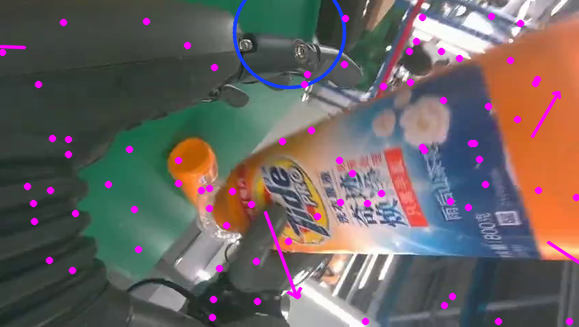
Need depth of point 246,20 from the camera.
48.8 centimetres
